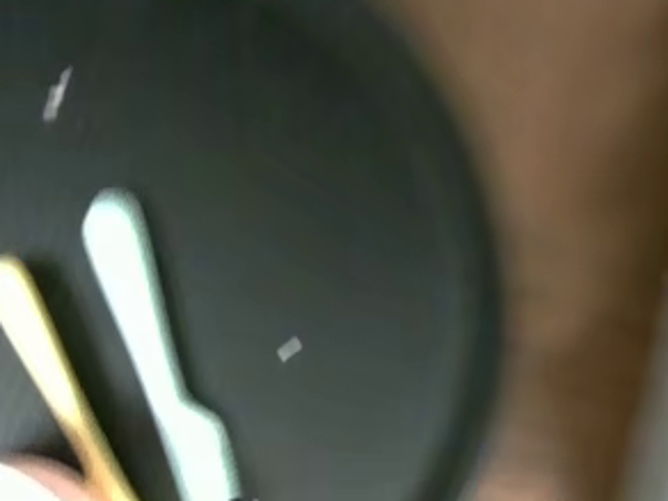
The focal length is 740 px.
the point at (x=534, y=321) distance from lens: 31.2 cm
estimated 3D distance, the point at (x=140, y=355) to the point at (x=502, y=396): 15.8 cm
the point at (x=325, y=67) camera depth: 32.5 cm
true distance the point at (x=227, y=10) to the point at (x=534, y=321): 19.0 cm
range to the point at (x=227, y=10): 33.2 cm
